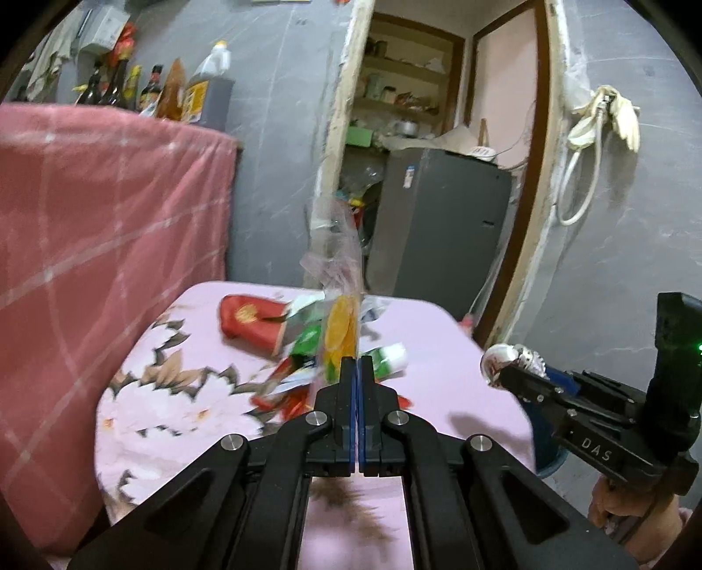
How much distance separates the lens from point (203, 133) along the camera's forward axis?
334mm

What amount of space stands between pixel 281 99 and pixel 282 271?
0.466m

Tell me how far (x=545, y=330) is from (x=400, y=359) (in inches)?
33.47

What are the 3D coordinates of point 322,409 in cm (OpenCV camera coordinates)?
(-1.0, 3.9, 8.6)

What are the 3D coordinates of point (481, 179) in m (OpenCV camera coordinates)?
(0.568, -0.511, 1.014)

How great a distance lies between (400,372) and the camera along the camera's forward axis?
296mm

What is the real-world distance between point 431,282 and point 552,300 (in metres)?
0.561

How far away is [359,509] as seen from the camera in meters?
0.147

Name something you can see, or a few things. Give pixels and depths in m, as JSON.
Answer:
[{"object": "white cap", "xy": [388, 357], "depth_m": 0.276}]

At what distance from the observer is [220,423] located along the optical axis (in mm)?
187

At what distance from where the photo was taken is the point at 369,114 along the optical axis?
5.233 feet

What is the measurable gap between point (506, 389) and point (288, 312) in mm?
225

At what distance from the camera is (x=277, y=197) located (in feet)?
2.080

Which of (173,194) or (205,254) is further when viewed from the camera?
(205,254)

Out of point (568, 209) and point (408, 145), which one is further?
point (408, 145)

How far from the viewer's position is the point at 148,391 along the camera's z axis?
0.617ft

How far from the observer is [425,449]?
0.063 metres

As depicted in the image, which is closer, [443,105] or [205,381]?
[205,381]
